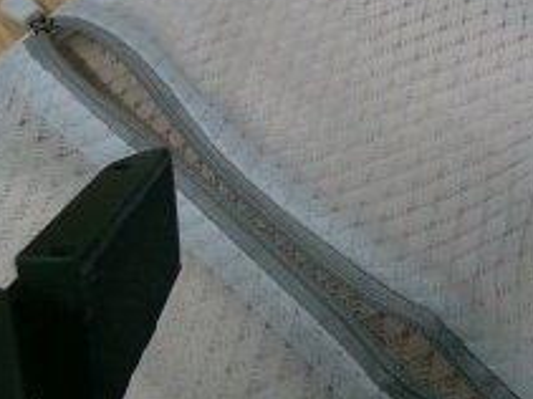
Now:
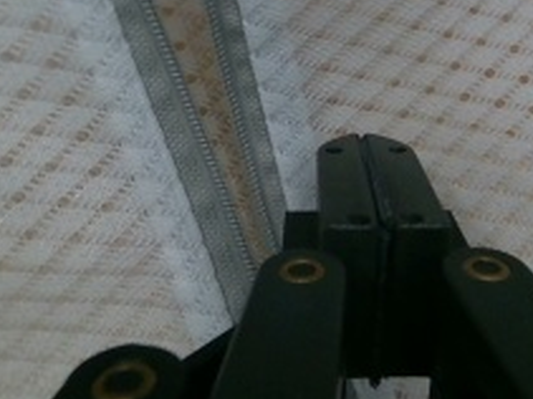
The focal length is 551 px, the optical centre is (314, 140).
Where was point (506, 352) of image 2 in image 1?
on the gripper
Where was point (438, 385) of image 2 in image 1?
on the gripper
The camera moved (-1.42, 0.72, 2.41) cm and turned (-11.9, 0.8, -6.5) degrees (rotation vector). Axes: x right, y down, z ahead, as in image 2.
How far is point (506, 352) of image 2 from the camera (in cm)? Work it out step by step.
Same point in image 1: it moves with the camera, so can't triangulate
Depth by eye ≈ 5.5 cm
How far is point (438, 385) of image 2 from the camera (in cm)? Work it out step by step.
Same point in image 1: it moves with the camera, so can't triangulate
Depth by eye ≈ 7.5 cm
